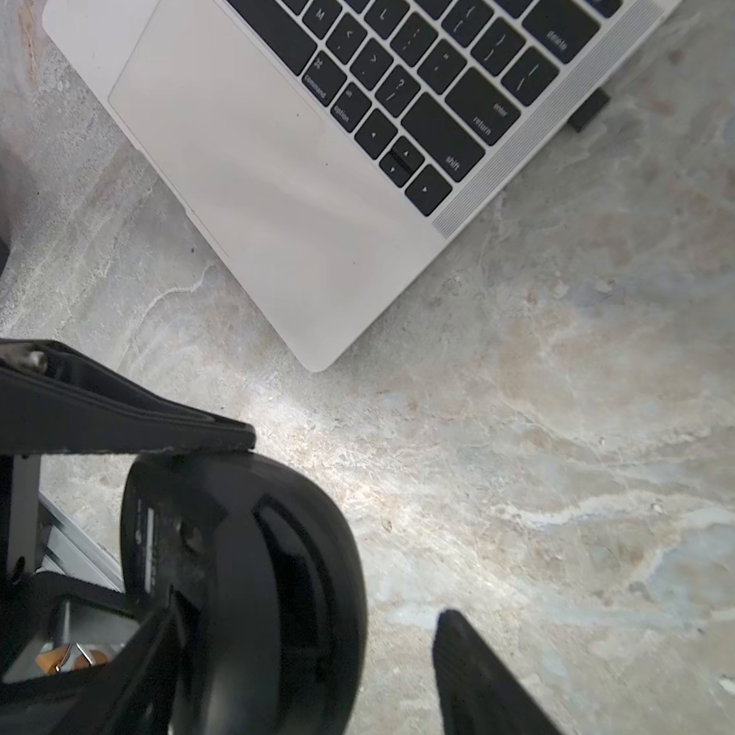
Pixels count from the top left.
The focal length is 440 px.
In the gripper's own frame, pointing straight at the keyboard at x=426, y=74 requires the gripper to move up.
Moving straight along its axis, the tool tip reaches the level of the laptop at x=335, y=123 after 20 centimeters.
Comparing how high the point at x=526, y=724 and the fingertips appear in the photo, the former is lower.
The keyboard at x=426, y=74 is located 22 centimeters from the end effector's fingertips.
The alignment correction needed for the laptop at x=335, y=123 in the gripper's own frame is 1 centimeter right and 10 centimeters up.
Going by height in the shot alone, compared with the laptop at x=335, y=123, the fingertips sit lower.
